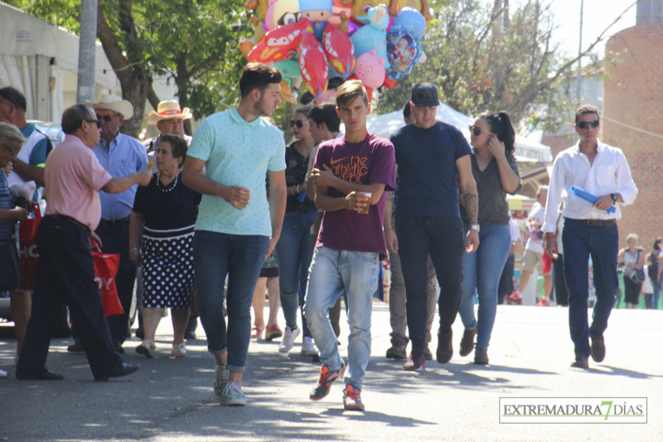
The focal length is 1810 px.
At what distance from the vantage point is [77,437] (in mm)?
9367

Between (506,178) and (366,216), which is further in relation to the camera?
(506,178)

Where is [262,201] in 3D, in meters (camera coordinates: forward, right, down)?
(11.37, -0.43, -0.12)

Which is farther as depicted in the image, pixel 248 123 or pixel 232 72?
pixel 232 72

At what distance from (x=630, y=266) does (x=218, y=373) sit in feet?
105

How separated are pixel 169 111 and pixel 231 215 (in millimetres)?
6376

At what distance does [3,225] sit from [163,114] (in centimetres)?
441

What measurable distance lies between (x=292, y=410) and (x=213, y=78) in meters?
31.0

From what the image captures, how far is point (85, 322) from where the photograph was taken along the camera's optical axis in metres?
12.6

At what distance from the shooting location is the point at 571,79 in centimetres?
5922

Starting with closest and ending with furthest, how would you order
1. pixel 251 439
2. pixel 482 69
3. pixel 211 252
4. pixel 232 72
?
pixel 251 439
pixel 211 252
pixel 232 72
pixel 482 69

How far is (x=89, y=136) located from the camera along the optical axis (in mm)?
13047

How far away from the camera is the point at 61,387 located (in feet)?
40.7

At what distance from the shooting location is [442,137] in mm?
13992

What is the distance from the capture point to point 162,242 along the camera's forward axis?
591 inches

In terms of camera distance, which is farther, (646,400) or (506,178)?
(506,178)

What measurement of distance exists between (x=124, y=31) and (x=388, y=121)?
16.3ft

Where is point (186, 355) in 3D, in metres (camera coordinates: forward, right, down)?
(15.78, -1.27, 1.17)

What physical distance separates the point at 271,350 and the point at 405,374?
299cm

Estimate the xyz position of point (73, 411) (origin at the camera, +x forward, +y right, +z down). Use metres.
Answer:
(10.73, -1.53, 1.13)

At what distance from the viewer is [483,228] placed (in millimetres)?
15641

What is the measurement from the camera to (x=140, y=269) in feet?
56.2

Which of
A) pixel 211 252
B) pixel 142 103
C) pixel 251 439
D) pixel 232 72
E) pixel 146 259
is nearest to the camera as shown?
pixel 251 439
